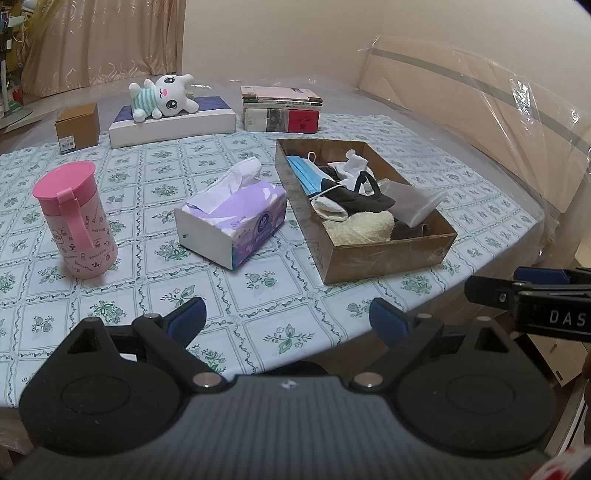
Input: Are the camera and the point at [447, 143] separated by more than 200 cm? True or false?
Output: False.
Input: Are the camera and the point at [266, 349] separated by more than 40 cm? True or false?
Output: False.
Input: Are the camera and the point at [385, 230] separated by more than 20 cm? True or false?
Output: True.
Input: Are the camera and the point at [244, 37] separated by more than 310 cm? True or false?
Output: False.
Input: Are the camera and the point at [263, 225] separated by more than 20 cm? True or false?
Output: True.
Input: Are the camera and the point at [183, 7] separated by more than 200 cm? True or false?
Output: False.
